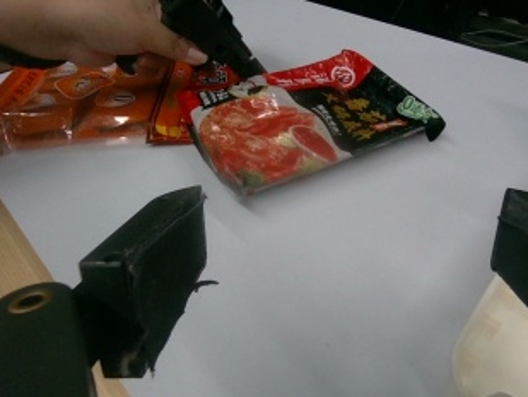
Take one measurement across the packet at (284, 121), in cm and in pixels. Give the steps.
Physical size ≈ 19.8 cm
Edge pixels: (198, 148), (401, 87)
Size in the image = √((401 - 198)² + (148 - 87)²) = 212 px
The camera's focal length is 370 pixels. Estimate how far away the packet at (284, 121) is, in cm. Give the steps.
Depth = focal length · physical size / size in the image = 370 · 19.8 / 212 = 34.6 cm
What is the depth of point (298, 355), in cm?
21.1
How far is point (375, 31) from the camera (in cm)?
51.4
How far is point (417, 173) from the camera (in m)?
0.31
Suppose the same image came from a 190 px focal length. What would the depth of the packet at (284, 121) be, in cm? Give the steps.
Depth = focal length · physical size / size in the image = 190 · 19.8 / 212 = 17.7 cm
